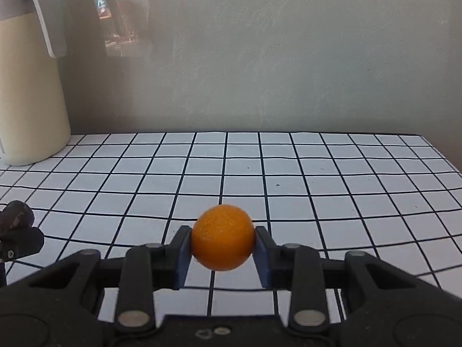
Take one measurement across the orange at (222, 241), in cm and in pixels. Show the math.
True size ≈ 3.1 cm
Opposite edges: (222, 204), (222, 270)
Size in pixels = 270 - 204 = 66 px
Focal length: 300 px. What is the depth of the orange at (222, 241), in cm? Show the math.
Distance = focal length · true size / size in pixels = 300 · 3.1 / 66 = 14.1 cm
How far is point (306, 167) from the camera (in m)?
0.359
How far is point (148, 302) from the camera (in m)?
0.063
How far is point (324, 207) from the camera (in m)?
0.290
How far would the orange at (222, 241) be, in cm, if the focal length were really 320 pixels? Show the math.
Distance = focal length · true size / size in pixels = 320 · 3.1 / 66 = 15.0 cm
